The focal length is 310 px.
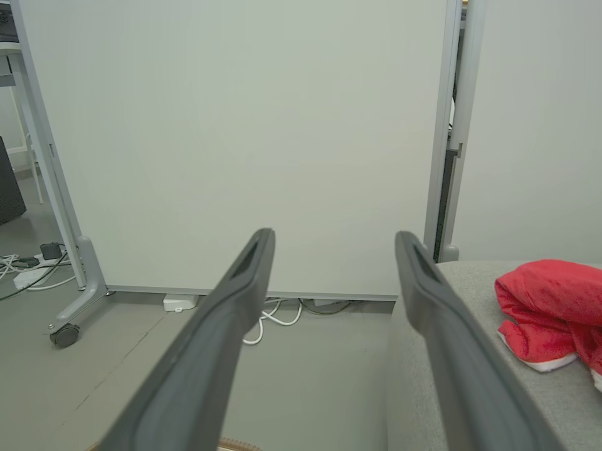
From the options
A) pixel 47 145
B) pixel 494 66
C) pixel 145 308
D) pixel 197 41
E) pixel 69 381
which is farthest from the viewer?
pixel 145 308

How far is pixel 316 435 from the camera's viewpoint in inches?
23.05

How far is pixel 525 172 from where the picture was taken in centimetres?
64.7

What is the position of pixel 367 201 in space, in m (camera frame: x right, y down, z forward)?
(0.162, -0.060, 0.749)

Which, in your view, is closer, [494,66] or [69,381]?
[494,66]

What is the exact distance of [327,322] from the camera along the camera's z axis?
87.7cm

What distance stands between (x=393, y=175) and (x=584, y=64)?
451 millimetres

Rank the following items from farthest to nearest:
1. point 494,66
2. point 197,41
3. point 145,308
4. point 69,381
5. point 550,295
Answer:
point 145,308
point 69,381
point 197,41
point 494,66
point 550,295

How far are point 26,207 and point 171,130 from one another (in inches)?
77.25

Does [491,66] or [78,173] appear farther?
[78,173]

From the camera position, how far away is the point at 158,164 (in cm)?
81.1

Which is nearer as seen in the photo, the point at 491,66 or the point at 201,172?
the point at 491,66

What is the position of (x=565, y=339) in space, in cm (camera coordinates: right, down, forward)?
(24.8, 10.9, 25.6)

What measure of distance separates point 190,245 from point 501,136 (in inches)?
32.71

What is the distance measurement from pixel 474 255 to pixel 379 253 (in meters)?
0.247

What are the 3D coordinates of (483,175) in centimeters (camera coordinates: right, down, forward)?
(42.3, -11.7, 67.0)

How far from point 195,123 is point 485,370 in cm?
79.8

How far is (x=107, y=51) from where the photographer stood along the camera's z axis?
2.376ft

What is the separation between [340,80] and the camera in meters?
0.656

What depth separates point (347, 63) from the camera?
0.641 metres

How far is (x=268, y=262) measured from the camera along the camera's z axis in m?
0.096

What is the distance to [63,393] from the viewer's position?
72.5cm

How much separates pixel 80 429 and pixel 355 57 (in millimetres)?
944
